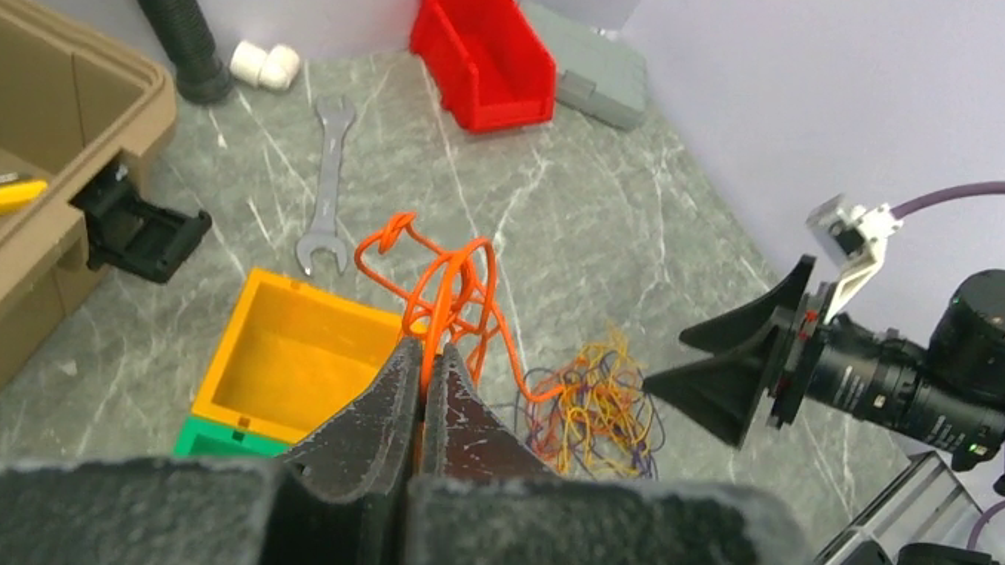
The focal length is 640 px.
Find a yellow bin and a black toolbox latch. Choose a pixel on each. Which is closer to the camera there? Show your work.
Yellow bin: at (306, 347), depth ≈ 54.3 cm
Black toolbox latch: at (144, 238), depth ≈ 40.7 cm
Comparison: 40.7 < 54.3
Closer to the camera: black toolbox latch
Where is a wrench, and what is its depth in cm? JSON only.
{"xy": [337, 111], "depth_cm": 68.5}
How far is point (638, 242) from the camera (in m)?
0.765
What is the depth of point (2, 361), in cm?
41.2
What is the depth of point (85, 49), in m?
0.414
